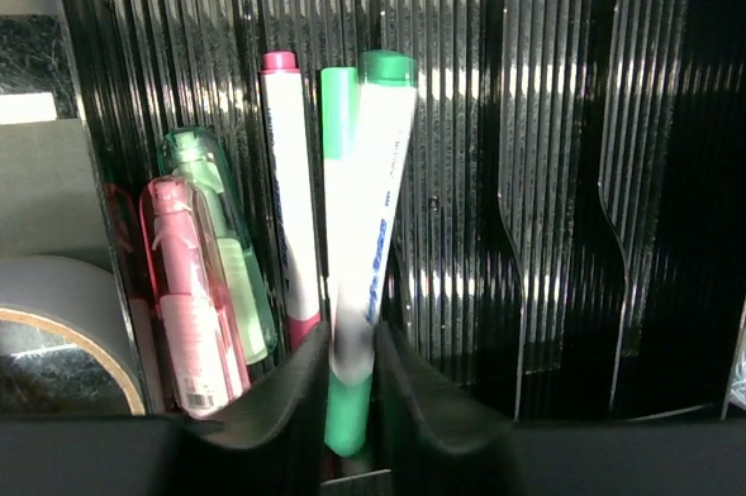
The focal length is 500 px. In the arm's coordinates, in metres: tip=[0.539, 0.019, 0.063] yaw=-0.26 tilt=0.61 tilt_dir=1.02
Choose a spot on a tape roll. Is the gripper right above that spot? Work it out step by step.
Tape roll: at (41, 358)
Spot straight below the gripper: (355, 319)
Error right in the picture ≈ -0.109 m
Error up in the picture ≈ -0.026 m
Picture right, in the arm's axes = (cos(yaw), sin(yaw)) = (cos(-0.26), sin(-0.26)) = (0.966, -0.257)
Picture up, in the arm's axes = (-sin(yaw), cos(yaw)) = (0.257, 0.966)
Move = error right × picture right + error up × picture up = -0.109 × (0.966, -0.257) + (-0.026) × (0.257, 0.966) = (-0.112, 0.003) m
Goal = tip + move = (0.539, 0.019) + (-0.112, 0.003) = (0.427, 0.022) m
Length of the move = √((-0.112)² + 0.003²) = 0.112 m
Lined up (within 0.02 m)? 0.112 ≥ 0.02, so no
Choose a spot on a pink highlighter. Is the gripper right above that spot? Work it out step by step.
Pink highlighter: at (195, 311)
Spot straight below the gripper: (355, 319)
Error right in the picture ≈ -0.049 m
Error up in the picture ≈ 0.000 m
Picture right, in the arm's axes = (cos(yaw), sin(yaw)) = (cos(-0.26), sin(-0.26)) = (0.966, -0.257)
Picture up, in the arm's axes = (-sin(yaw), cos(yaw)) = (0.257, 0.966)
Move = error right × picture right + error up × picture up = -0.049 × (0.966, -0.257) + 0.000 × (0.257, 0.966) = (-0.047, 0.013) m
Goal = tip + move = (0.539, 0.019) + (-0.047, 0.013) = (0.492, 0.032) m
Length of the move = √((-0.047)² + 0.013²) = 0.049 m
Lined up (within 0.02 m)? 0.049 ≥ 0.02, so no
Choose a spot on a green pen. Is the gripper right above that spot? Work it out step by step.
Green pen: at (190, 156)
Spot straight below the gripper: (355, 319)
Error right in the picture ≈ -0.048 m
Error up in the picture ≈ 0.046 m
Picture right, in the arm's axes = (cos(yaw), sin(yaw)) = (cos(-0.26), sin(-0.26)) = (0.966, -0.257)
Picture up, in the arm's axes = (-sin(yaw), cos(yaw)) = (0.257, 0.966)
Move = error right × picture right + error up × picture up = -0.048 × (0.966, -0.257) + 0.046 × (0.257, 0.966) = (-0.035, 0.057) m
Goal = tip + move = (0.539, 0.019) + (-0.035, 0.057) = (0.504, 0.076) m
Length of the move = √((-0.035)² + 0.057²) = 0.067 m
Lined up (within 0.02 m)? 0.067 ≥ 0.02, so no
